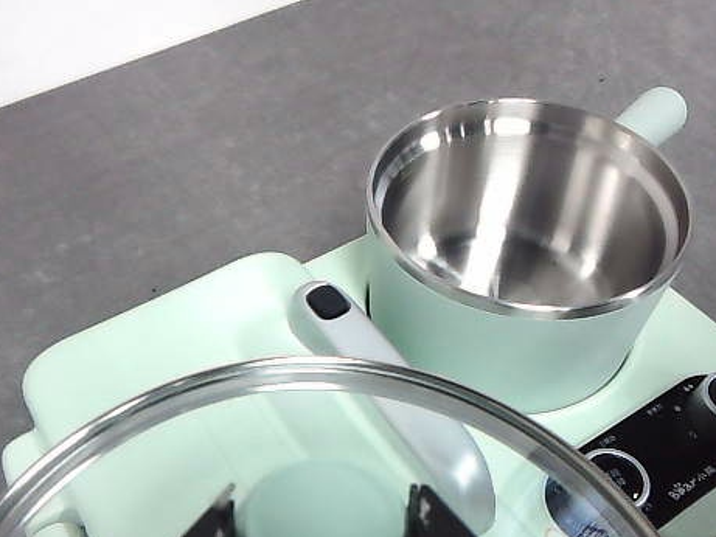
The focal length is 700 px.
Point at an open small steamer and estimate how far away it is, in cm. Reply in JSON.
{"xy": [522, 270], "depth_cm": 42.5}
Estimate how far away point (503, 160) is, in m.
0.40
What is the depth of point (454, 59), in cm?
67.7
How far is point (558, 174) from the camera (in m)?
0.40
